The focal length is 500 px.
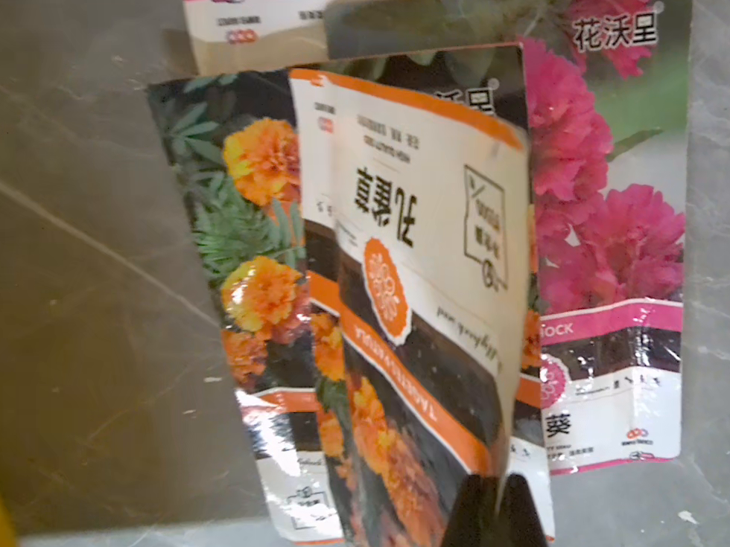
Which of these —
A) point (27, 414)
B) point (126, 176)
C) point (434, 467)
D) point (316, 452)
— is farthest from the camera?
point (27, 414)

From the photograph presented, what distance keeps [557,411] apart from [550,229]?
0.071 metres

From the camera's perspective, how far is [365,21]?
14.8 cm

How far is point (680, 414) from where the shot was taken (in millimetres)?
182

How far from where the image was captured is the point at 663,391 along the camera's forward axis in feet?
0.592

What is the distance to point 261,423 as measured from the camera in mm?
208

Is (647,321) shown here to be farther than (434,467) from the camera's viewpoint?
Yes

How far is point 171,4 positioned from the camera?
165 millimetres

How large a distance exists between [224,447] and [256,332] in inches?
2.31

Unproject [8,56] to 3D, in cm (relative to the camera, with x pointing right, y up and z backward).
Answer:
(-10.7, 6.4, -17.9)

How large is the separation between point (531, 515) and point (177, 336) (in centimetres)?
16.1

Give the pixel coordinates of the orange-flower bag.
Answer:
[419,261]

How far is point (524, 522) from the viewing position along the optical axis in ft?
0.261

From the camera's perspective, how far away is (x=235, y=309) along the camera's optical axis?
0.191m

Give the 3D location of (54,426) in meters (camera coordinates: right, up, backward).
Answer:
(-0.115, -0.053, -0.234)

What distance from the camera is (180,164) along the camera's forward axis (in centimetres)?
17.2

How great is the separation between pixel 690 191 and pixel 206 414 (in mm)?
201

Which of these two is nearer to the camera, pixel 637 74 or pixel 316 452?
pixel 637 74
